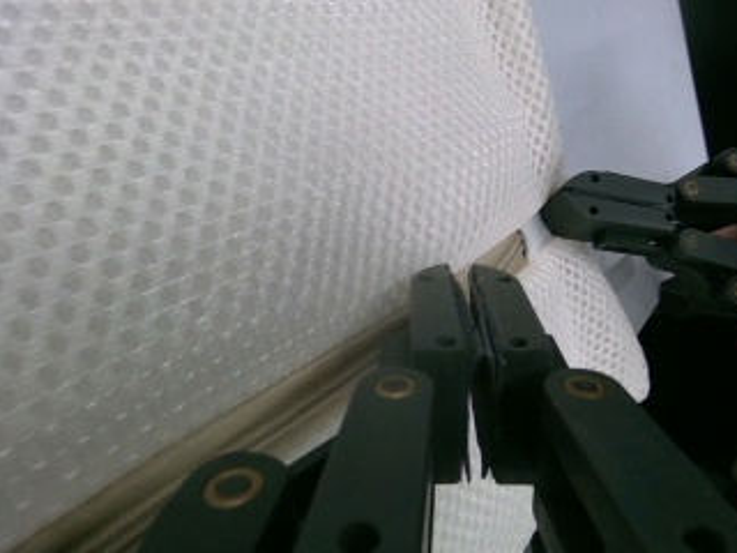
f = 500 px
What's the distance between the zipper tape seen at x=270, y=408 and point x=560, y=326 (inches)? 4.5 inches
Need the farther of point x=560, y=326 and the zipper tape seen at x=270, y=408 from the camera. point x=560, y=326
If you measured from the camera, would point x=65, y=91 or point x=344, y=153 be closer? point x=65, y=91
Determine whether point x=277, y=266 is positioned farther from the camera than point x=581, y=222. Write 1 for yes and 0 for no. 0
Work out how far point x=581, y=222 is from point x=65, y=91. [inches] 5.7 inches
